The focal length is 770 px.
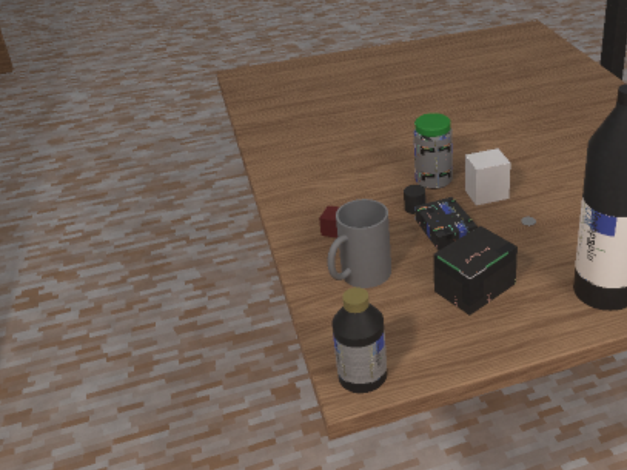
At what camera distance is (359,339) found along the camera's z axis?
2.941 ft

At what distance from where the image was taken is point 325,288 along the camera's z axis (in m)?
1.113

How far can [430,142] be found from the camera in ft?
4.038

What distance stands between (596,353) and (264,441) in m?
0.957

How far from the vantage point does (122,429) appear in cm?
183.5

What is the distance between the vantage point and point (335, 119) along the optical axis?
153.0 centimetres

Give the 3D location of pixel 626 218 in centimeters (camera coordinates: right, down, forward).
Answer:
(38.9, -1.9, 91.5)

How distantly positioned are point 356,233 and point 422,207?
0.642 ft

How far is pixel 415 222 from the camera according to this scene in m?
1.219

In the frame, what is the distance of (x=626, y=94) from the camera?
851mm

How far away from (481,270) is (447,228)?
0.525ft

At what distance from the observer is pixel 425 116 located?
125.7cm

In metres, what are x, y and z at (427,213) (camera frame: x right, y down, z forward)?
(0.179, -0.033, 1.188)

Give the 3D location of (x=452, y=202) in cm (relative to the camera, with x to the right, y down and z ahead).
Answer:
(22.1, -5.1, 120.5)

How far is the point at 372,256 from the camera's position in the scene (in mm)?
1072
